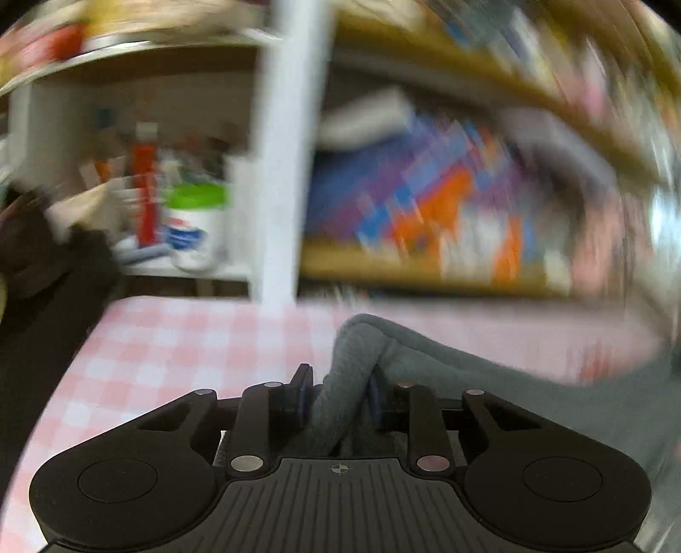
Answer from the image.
Which is the more faraway one, pixel [470, 185] or pixel [348, 41]?
Answer: pixel [470, 185]
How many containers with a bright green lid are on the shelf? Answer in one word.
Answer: One
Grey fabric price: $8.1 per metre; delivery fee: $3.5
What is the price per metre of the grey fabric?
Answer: $8.1 per metre
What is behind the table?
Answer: Behind the table are shelves filled with assorted items.
Checking: how far is the pink checked tablecloth located at [179, 340] from the green lid located at [197, 195] in meters?
Answer: roughly 0.191 meters
Which sits further from the lens, the green lid located at [197, 195] or the pink checked tablecloth located at [179, 340]?
Answer: the green lid
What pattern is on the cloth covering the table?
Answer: Pink and white checks
Depth of pixel [116, 409] from the viewer in meters?
Answer: roughly 0.181 meters
